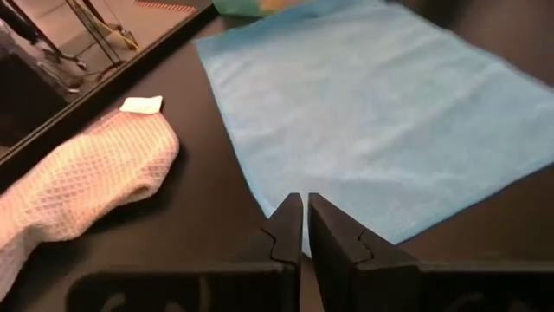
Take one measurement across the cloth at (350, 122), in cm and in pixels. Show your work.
Real size ≈ 30.2 cm
Endpoints: (240, 163), (507, 65)
Size in the image = √((507 − 240)² + (163 − 65)²) = 284 px
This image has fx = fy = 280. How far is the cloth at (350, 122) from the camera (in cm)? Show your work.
Depth = focal length × real size ÷ size in the image = 280 × 30.2 ÷ 284 = 29.8 cm
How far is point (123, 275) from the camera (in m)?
0.035
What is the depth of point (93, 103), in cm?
42.1
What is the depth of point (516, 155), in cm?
23.0
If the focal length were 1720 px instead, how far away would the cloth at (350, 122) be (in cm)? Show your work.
Depth = focal length × real size ÷ size in the image = 1720 × 30.2 ÷ 284 = 182.9 cm
